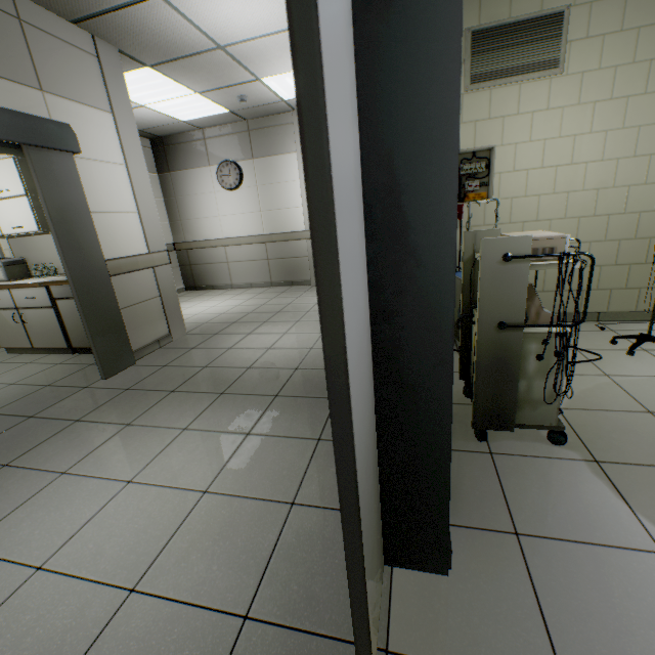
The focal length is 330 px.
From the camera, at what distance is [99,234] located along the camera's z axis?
3.35m

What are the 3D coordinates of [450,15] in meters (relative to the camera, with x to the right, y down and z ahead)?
(0.27, -0.68, 0.72)

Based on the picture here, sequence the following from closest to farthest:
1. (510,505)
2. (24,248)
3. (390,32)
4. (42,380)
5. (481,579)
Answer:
(390,32) → (481,579) → (510,505) → (42,380) → (24,248)

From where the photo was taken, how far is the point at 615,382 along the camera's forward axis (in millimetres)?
2387

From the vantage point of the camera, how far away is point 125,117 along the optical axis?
363cm

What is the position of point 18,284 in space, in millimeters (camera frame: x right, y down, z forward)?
(-3644, -514, 3867)

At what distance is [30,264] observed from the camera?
4562 mm

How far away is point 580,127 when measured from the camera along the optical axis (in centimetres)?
306

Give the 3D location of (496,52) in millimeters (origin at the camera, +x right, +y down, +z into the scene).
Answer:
(1560, -2530, 3016)

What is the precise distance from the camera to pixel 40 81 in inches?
111

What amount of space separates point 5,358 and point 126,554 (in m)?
4.40

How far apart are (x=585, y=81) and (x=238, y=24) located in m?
3.37

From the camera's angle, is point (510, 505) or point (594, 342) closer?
point (510, 505)

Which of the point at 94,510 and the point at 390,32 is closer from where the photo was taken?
the point at 390,32

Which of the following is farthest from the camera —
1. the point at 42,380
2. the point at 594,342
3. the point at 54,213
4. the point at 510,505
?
the point at 42,380

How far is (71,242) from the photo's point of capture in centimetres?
299

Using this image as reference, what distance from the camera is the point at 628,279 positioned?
336cm

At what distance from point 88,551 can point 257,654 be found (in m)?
0.96

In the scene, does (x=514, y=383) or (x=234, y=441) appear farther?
(x=234, y=441)

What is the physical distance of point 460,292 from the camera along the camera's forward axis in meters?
3.00

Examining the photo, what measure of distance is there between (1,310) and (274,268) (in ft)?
14.5

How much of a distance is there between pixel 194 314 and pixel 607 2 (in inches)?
235

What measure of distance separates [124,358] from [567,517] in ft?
12.7
